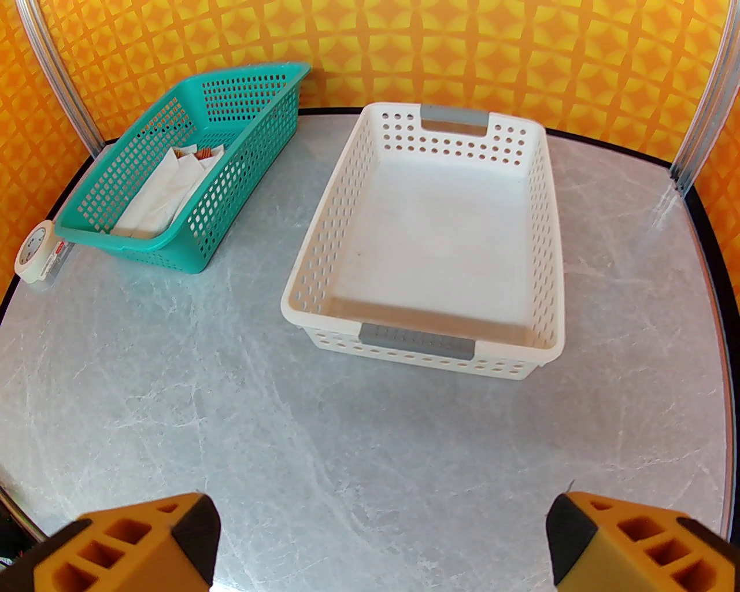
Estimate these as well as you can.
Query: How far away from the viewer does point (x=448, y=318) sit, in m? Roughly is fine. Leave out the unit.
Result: 0.36
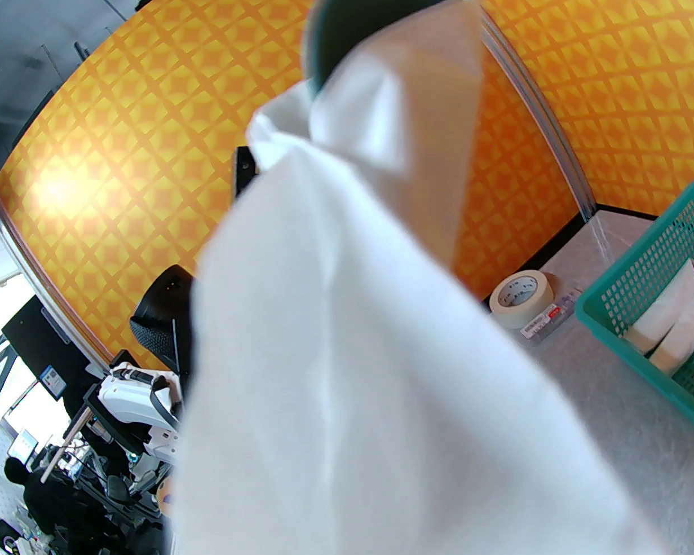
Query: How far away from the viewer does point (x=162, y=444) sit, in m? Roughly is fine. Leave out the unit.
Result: 0.39
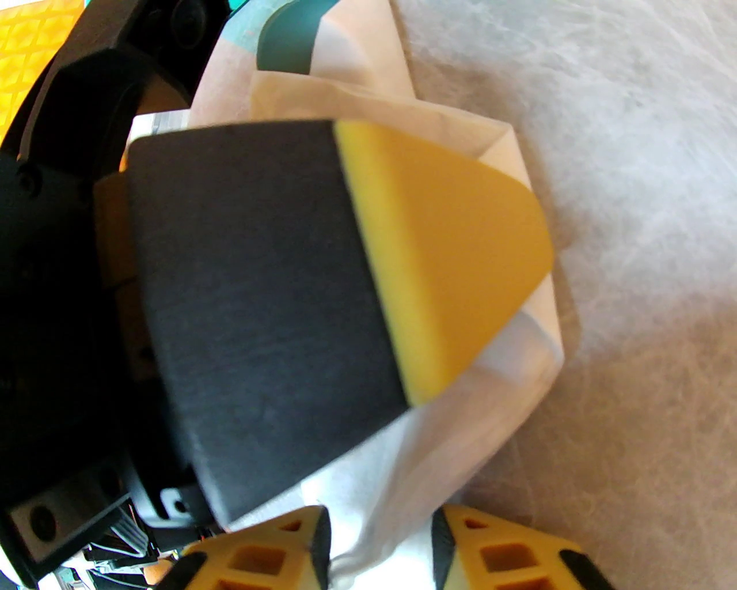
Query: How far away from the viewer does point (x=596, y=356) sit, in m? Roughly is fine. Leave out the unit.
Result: 0.06
